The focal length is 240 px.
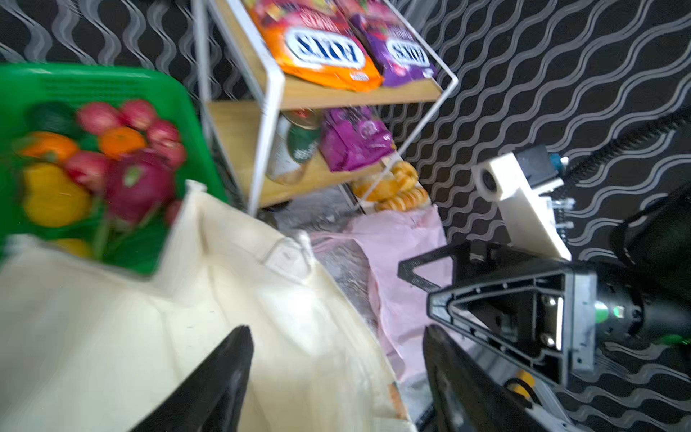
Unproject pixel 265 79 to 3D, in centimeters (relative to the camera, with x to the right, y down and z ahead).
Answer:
(-6.5, -10.2, 21.5)

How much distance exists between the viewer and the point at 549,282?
0.148 metres

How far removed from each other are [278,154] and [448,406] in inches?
11.74

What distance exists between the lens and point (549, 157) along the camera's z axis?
191 millimetres

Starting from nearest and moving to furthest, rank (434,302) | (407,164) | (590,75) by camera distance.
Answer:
1. (434,302)
2. (590,75)
3. (407,164)

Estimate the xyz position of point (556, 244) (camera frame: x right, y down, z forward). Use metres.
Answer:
(0.156, 0.029, 0.173)

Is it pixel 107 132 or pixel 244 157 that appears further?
pixel 107 132

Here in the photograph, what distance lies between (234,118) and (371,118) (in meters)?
0.246

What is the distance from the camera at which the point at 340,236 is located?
0.483 meters

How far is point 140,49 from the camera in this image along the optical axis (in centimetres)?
43.5

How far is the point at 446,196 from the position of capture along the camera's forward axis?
2.308ft

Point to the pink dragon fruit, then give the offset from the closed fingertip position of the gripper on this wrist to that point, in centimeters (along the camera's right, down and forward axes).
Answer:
[138, 183], offset (-30.3, -7.8, 27.0)

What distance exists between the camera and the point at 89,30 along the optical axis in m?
0.385

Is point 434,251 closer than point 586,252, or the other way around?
point 434,251

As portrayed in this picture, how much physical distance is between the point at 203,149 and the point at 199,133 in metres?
0.036

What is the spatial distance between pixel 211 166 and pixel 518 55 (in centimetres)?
64.2

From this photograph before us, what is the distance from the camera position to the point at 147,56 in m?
0.450

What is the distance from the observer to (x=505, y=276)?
0.152 meters
